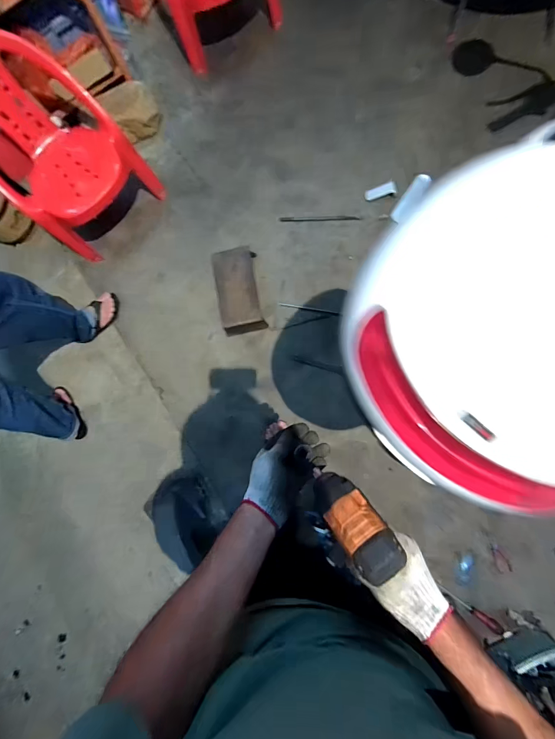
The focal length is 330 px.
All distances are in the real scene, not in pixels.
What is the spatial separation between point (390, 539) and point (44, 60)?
1703 millimetres

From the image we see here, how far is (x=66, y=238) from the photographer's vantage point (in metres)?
1.358

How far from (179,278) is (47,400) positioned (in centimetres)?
69.5

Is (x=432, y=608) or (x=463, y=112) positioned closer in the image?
(x=432, y=608)

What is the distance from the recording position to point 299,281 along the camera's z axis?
1.356 m

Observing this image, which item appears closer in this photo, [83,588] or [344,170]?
[344,170]

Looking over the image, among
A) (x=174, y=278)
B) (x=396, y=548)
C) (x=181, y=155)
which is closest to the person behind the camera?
(x=396, y=548)

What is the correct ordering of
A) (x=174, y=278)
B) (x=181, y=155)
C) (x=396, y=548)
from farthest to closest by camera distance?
(x=181, y=155) → (x=174, y=278) → (x=396, y=548)

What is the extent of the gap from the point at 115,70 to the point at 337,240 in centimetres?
120.1

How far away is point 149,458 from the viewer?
4.672 feet

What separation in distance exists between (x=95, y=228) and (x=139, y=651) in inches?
60.13

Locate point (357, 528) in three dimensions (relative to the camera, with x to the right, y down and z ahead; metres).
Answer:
(0.090, 0.178, 0.371)

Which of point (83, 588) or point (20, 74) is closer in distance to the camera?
point (20, 74)

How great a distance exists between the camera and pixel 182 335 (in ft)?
4.521

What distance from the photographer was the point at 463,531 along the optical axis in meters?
1.224

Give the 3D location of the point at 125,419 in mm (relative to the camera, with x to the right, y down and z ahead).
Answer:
(-645, 211, 1405)

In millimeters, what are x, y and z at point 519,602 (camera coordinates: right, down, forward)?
(873, 841, 1198)

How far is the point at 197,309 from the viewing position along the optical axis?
1.363 metres

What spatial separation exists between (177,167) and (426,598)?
178.6 cm

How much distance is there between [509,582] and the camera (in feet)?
3.978

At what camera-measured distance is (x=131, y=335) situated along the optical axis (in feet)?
4.512

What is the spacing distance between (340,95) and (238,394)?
50.11 inches

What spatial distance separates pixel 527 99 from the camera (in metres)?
1.480
